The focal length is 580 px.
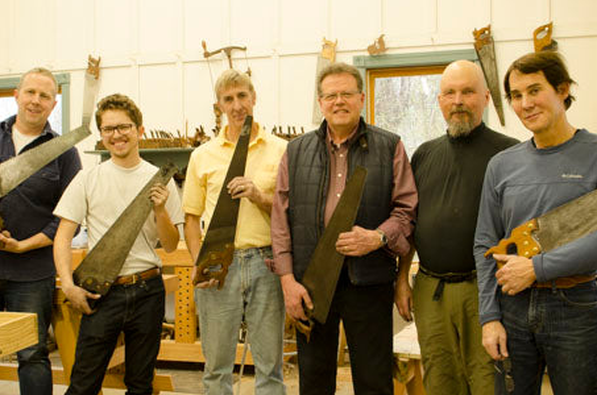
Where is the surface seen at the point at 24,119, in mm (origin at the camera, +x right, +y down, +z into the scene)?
(-1218, -348, 2558)

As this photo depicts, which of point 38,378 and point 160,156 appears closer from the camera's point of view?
point 38,378

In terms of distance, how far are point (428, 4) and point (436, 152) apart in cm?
323

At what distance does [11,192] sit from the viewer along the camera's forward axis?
2.48 m

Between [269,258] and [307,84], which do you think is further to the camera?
[307,84]

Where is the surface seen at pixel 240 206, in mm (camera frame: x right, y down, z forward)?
(-255, 38, 2529)

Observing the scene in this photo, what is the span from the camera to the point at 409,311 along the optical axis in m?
2.30

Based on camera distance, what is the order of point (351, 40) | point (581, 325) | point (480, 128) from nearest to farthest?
point (581, 325), point (480, 128), point (351, 40)

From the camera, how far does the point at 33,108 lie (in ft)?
8.25

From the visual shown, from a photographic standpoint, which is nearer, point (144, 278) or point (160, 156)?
point (144, 278)

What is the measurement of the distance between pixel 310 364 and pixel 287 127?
307cm

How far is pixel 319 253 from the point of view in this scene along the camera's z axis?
2201mm

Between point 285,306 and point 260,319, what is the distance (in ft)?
0.44

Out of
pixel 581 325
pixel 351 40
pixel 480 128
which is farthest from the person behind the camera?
pixel 351 40

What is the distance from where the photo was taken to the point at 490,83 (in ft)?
15.9

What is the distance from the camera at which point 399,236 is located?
2.16m

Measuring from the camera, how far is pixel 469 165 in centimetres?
214

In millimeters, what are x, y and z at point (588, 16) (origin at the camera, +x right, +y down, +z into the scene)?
(2352, -1469, 4730)

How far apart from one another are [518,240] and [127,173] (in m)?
1.55

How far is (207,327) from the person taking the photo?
2.50 metres

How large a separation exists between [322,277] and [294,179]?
1.35 feet

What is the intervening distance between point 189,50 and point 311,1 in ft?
4.18

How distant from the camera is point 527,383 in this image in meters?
1.81
